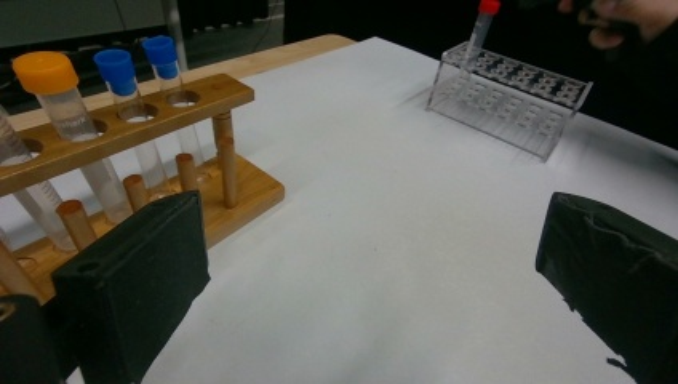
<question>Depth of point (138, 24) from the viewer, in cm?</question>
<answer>Around 152.3 centimetres.</answer>
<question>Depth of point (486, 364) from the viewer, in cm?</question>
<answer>Around 20.5 centimetres.</answer>
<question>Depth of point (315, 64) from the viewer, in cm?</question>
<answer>Around 51.6 centimetres.</answer>
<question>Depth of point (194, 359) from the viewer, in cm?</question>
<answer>Around 18.7 centimetres.</answer>
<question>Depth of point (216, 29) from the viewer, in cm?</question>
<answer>Around 227.7 centimetres.</answer>
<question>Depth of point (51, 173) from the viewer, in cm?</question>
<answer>Around 16.7 centimetres.</answer>
